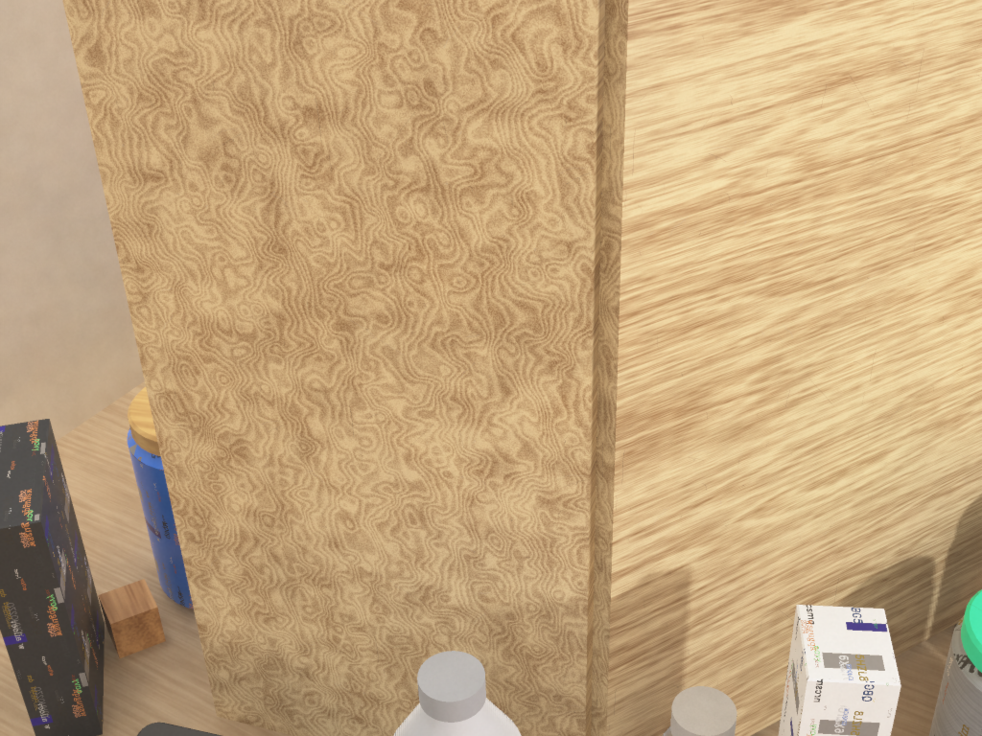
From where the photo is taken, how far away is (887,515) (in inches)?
27.47

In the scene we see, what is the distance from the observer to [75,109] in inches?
41.14

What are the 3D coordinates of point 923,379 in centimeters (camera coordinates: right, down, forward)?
(22.2, 0.6, 65.4)

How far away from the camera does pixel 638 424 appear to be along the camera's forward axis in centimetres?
55.5

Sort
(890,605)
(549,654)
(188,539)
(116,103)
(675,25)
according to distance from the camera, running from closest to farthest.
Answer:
(675,25)
(116,103)
(549,654)
(188,539)
(890,605)

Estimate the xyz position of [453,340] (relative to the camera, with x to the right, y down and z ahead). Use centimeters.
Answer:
(-1.6, -1.2, 55.4)

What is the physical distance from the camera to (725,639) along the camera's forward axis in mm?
671

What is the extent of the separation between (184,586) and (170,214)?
332 millimetres

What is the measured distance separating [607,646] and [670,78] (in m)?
0.285

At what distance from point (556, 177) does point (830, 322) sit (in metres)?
0.172

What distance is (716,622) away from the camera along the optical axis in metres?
0.659

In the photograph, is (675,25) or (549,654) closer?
(675,25)

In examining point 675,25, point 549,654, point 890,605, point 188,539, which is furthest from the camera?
point 890,605

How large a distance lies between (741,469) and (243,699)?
329mm

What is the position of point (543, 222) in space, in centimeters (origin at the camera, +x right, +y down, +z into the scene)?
(2.1, -5.8, 50.8)

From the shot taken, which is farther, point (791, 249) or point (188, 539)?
point (188, 539)

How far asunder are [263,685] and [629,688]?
0.714ft

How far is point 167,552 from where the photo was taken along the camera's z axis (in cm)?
80.8

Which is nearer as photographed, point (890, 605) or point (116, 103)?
point (116, 103)

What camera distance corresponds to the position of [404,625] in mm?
663

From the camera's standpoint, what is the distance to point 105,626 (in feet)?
2.710

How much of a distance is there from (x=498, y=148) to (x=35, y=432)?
0.369 metres

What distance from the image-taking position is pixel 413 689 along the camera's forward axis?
68.8 cm
